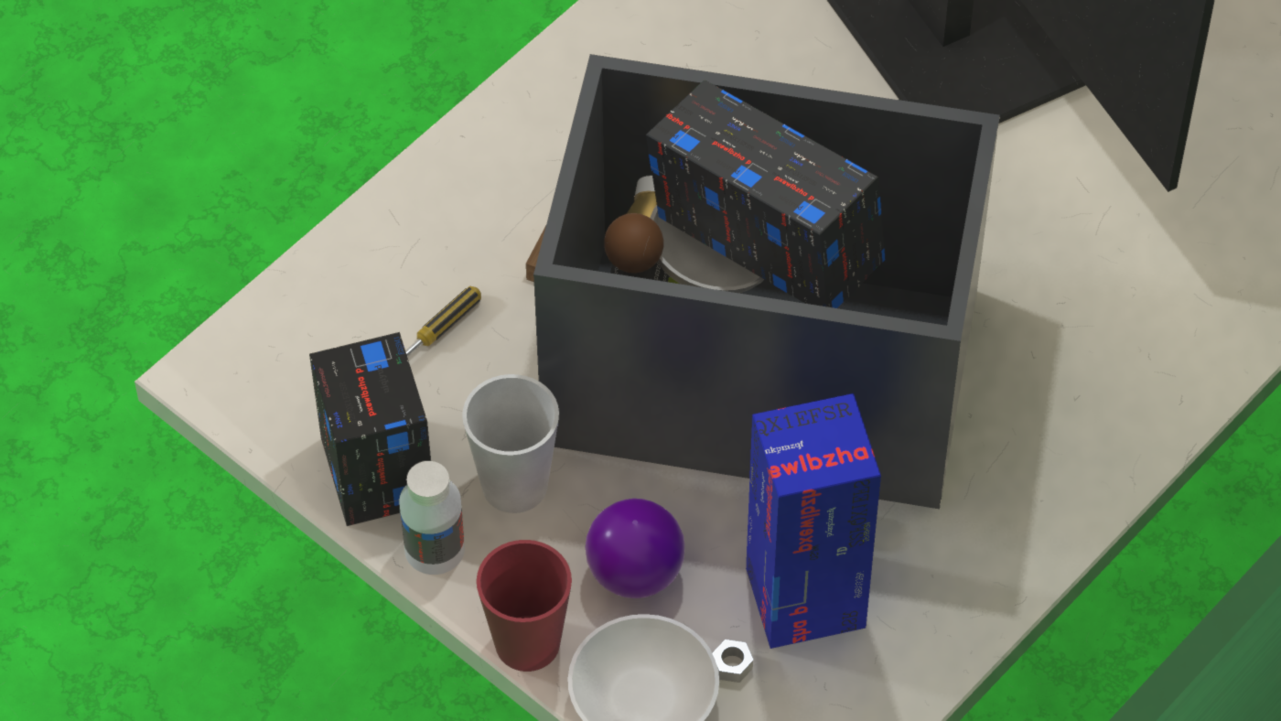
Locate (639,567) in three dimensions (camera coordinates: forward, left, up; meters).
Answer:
(2.580, 0.001, -0.148)

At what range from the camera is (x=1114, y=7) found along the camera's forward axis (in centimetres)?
264.7

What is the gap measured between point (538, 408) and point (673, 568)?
157mm

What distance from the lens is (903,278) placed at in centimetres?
276.9

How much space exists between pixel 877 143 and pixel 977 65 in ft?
0.938

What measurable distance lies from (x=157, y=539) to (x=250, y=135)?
49.8cm

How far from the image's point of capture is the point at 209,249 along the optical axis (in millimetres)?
3721

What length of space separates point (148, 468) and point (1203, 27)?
140.1 centimetres

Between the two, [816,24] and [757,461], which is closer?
[757,461]

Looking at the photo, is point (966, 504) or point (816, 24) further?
point (816, 24)

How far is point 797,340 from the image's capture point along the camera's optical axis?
2529 millimetres

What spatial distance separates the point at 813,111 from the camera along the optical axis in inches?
103.17

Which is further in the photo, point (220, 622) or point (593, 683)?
point (220, 622)

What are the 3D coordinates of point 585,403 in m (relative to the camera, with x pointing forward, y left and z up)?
(2.648, 0.040, -0.032)

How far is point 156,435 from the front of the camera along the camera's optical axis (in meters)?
3.594

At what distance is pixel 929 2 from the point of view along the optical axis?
2894mm

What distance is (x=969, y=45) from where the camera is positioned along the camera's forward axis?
9.535 feet
